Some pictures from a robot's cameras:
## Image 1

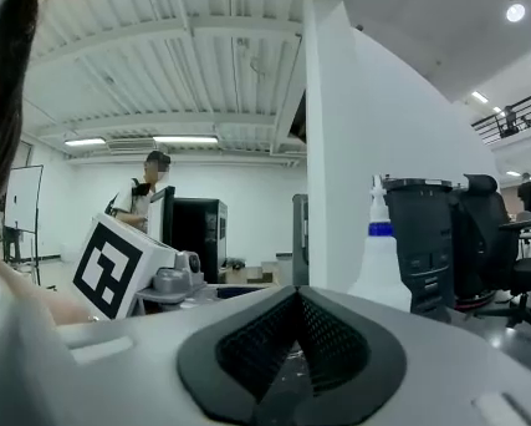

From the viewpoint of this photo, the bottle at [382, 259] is 0.2 m away.
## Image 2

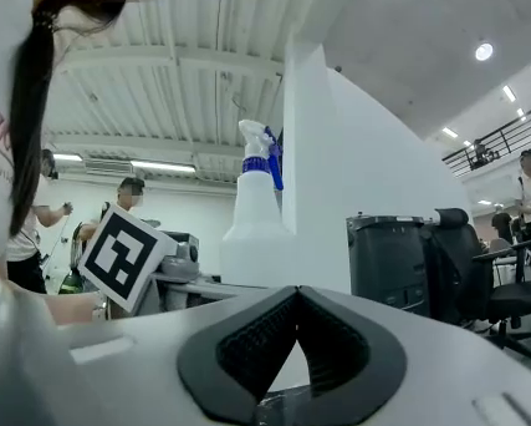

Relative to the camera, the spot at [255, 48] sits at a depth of 1.3 m.
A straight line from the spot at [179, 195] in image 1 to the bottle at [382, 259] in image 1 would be 4.4 m long.
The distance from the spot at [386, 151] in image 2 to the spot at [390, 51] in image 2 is 3.6 m.
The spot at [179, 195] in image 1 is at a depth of 4.1 m.
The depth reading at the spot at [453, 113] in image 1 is 1.7 m.
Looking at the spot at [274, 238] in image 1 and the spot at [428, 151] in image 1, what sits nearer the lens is the spot at [428, 151] in image 1.
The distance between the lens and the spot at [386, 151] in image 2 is 1.8 m.
